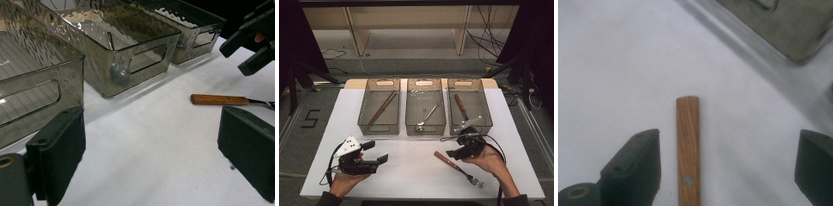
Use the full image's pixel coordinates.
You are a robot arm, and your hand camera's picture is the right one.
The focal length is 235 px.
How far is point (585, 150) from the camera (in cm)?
17.9
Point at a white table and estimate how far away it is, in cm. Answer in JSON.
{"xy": [560, 64], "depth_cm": 20.1}
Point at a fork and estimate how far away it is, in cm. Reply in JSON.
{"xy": [688, 173], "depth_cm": 15.4}
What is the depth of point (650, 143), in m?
0.089
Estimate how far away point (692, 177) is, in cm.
15.3
